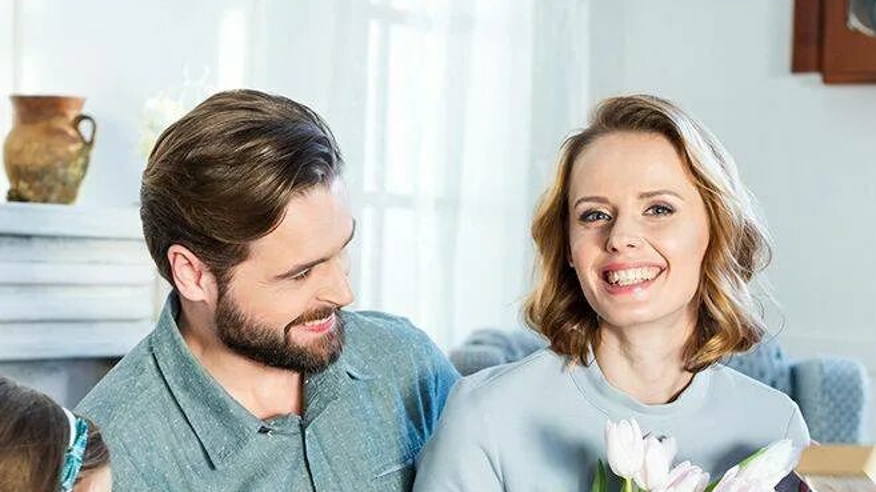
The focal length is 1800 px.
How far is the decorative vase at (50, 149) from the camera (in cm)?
353.3
